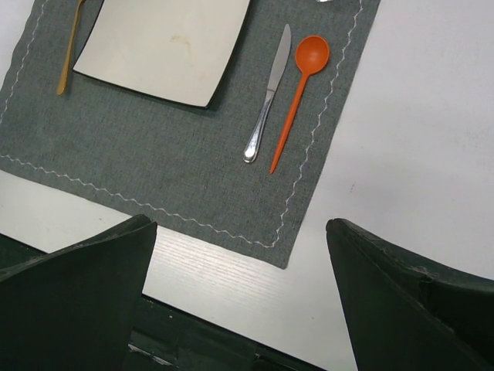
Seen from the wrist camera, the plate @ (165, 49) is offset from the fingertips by 10.7 centimetres left.
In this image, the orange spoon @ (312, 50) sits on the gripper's right.
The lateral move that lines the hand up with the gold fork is 26.6 centimetres left.
